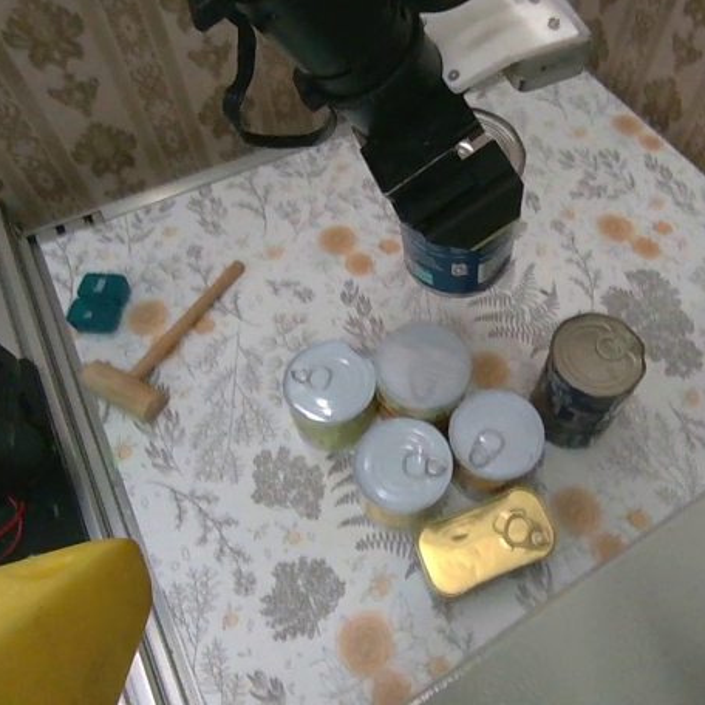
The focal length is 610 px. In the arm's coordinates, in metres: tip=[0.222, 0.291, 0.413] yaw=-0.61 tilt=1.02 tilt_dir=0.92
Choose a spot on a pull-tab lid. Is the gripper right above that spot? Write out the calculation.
Pull-tab lid: at (402, 464)
Where the gripper would land: (408, 694)
Gap right in the image: about -0.007 m
Gap up in the image: about 0.146 m
Image right, in the arm's axes = (cos(yaw), sin(yaw)) = (cos(-0.61), sin(-0.61)) = (0.820, -0.573)
Image up, in the arm's axes = (-sin(yaw), cos(yaw)) = (0.573, 0.820)
Move = gap right * image right + gap up * image up = -0.007 * (0.820, -0.573) + 0.146 * (0.573, 0.820) = (0.078, 0.124) m
Target = tip + move = (0.222, 0.291) + (0.078, 0.124) = (0.300, 0.415) m
Length of the move = sqrt(0.078^2 + 0.124^2) = 0.146 m
Lined up (within 0.02 m)? 0.146 >= 0.02, so no
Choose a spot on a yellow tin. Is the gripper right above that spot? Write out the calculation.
Yellow tin: at (469, 549)
Where the gripper would land: (408, 694)
Gap right in the image: about 0.041 m
Gap up in the image: about 0.087 m
Image right, in the arm's axes = (cos(yaw), sin(yaw)) = (cos(-0.61), sin(-0.61)) = (0.820, -0.573)
Image up, in the arm's axes = (-sin(yaw), cos(yaw)) = (0.573, 0.820)
Move = gap right * image right + gap up * image up = 0.041 * (0.820, -0.573) + 0.087 * (0.573, 0.820) = (0.083, 0.048) m
Target = tip + move = (0.222, 0.291) + (0.083, 0.048) = (0.305, 0.339) m
Length of the move = sqrt(0.083^2 + 0.048^2) = 0.096 m
Lined up (within 0.02 m)? 0.096 >= 0.02, so no
